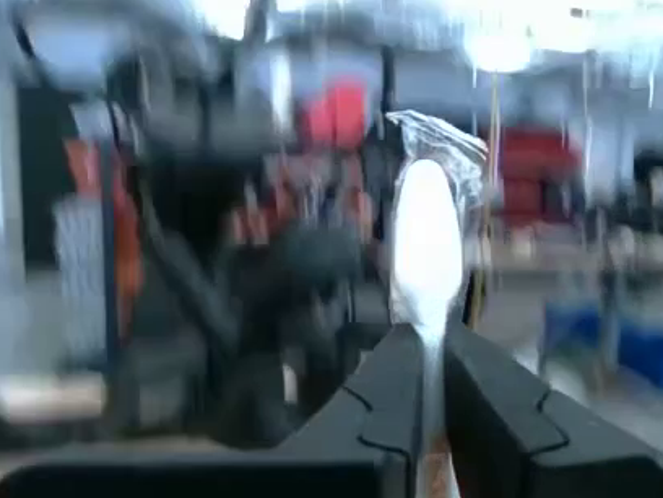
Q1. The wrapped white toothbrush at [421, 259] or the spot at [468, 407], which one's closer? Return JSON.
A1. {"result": "spot at [468, 407]"}

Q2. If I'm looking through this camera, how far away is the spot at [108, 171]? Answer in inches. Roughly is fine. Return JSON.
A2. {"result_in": 96}

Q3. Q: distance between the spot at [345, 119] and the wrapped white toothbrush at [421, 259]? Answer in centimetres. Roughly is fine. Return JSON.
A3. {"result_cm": 218}

